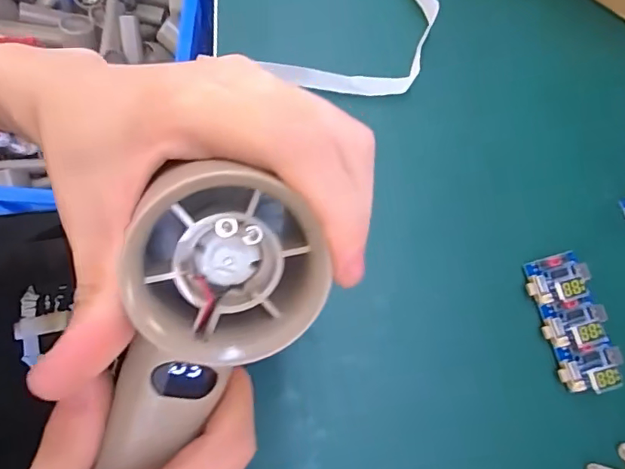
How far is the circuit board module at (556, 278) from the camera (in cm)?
25.2
